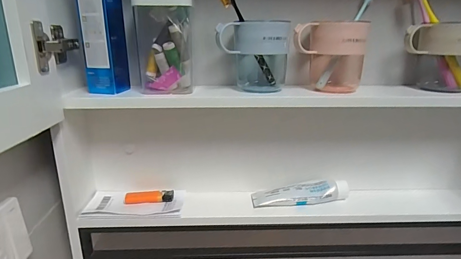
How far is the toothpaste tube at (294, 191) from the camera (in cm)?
54.9
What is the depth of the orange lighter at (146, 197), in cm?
53.7
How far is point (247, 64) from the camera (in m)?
0.440
